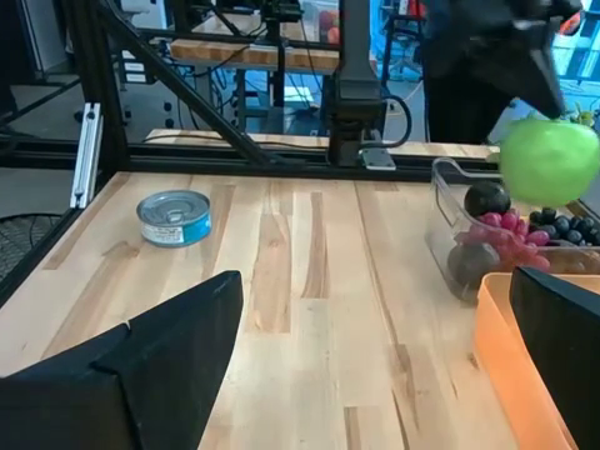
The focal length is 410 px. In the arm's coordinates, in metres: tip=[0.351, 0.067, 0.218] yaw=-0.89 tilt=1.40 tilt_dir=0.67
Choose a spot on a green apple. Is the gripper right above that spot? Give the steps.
Green apple: at (548, 148)
Going straight down, the gripper lands: below the picture
Error right in the picture ~ 0.151 m
Error up in the picture ~ 0.225 m
Picture right, in the arm's axes = (cos(yaw), sin(yaw)) = (cos(-0.89), sin(-0.89)) = (0.629, -0.777)
Picture up, in the arm's axes = (-sin(yaw), cos(yaw)) = (0.777, 0.629)
Move = error right * picture right + error up * picture up = 0.151 * (0.629, -0.777) + 0.225 * (0.777, 0.629) = (0.270, 0.024) m
New position = tip + move = (0.351, 0.067) + (0.270, 0.024) = (0.621, 0.091) m
Length of the move = sqrt(0.270**2 + 0.024**2) = 0.271 m
Lined up (within 0.02 m)? 0.271 >= 0.02, so no
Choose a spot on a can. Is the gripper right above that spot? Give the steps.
Can: at (173, 211)
Going straight down, the gripper lands: below the picture
Error right in the picture ~ -0.216 m
Error up in the picture ~ 0.345 m
Picture right, in the arm's axes = (cos(yaw), sin(yaw)) = (cos(-0.89), sin(-0.89)) = (0.629, -0.777)
Picture up, in the arm's axes = (-sin(yaw), cos(yaw)) = (0.777, 0.629)
Move = error right * picture right + error up * picture up = -0.216 * (0.629, -0.777) + 0.345 * (0.777, 0.629) = (0.132, 0.385) m
New position = tip + move = (0.351, 0.067) + (0.132, 0.385) = (0.483, 0.452) m
Length of the move = sqrt(0.132**2 + 0.385**2) = 0.407 m
Lined up (within 0.02 m)? 0.407 >= 0.02, so no
